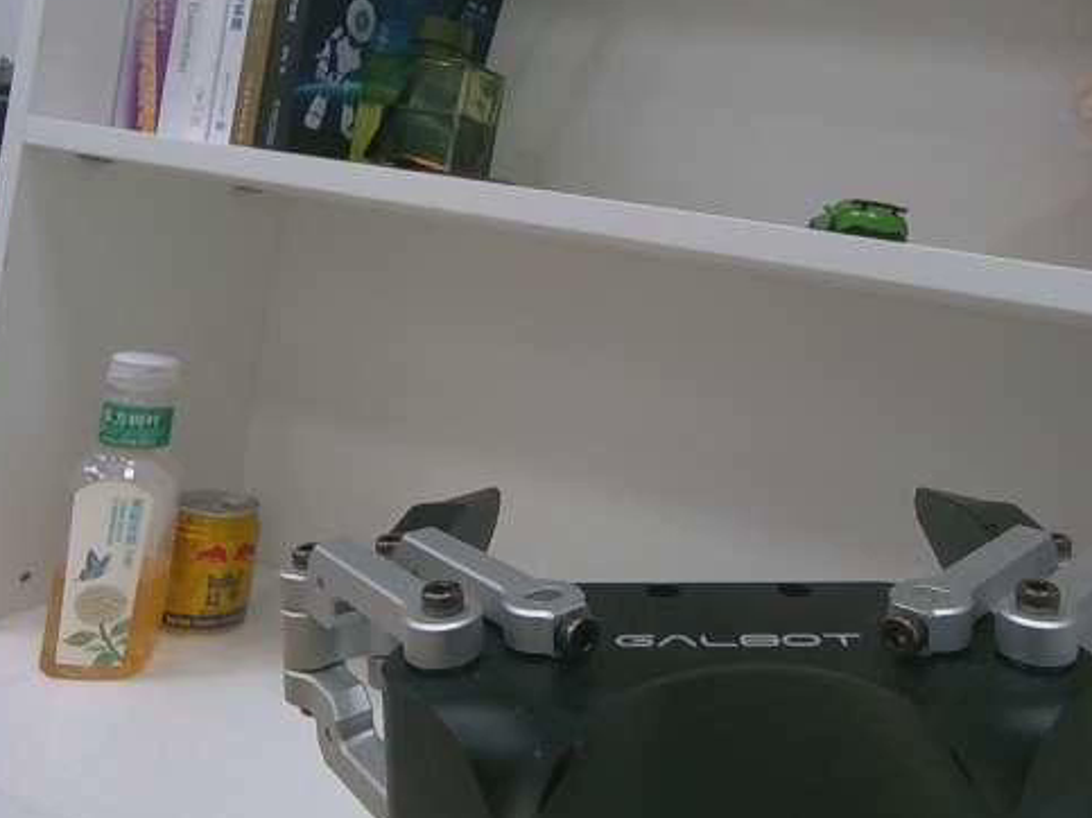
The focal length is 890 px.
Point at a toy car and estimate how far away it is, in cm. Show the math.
Pixel: (862, 220)
Edges: (821, 211), (908, 224)
Apparent size = √((908 - 821)² + (224 - 211)²) = 88 px
Real size ≈ 4.7 cm
Distance = focal length · real size / apparent size = 890 · 4.7 / 88 = 47.5 cm
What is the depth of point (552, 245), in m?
0.715
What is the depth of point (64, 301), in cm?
61.8
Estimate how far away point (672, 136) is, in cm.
68.4
